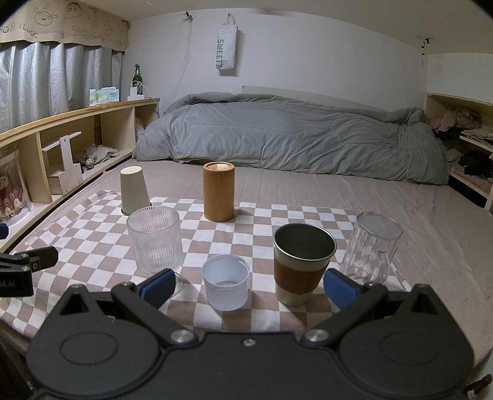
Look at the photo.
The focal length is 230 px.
<question>If both were the same real size, which would look smaller in the photo: the white plastic cup seen at 225,272 or the beige cup seen at 134,189?</question>
<answer>the beige cup</answer>
<question>If you numbered the white plastic cup seen at 225,272 and the beige cup seen at 134,189 from right to left, which would get number 1: the beige cup seen at 134,189 or the white plastic cup seen at 225,272?</question>
<answer>the white plastic cup</answer>
<question>Suppose the beige cup seen at 134,189 and the white plastic cup seen at 225,272 switched positions. On which side of the white plastic cup seen at 225,272 would the beige cup seen at 134,189 then be, right or left?</question>
<answer>right</answer>
<question>Suppose the beige cup seen at 134,189 and the white plastic cup seen at 225,272 were shifted, keeping their distances from the camera, so it looked straight through both. Which would be in front, the beige cup seen at 134,189 or the white plastic cup seen at 225,272?</question>
<answer>the white plastic cup</answer>
